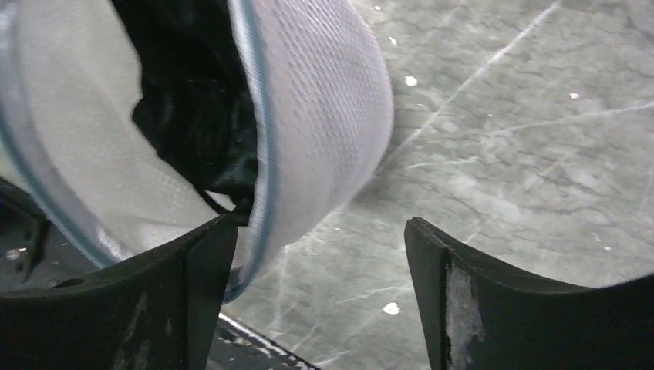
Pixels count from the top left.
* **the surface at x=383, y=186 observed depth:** 23.4 centimeters.
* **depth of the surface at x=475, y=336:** 7.5 centimeters.
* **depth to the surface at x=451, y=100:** 21.8 centimeters.
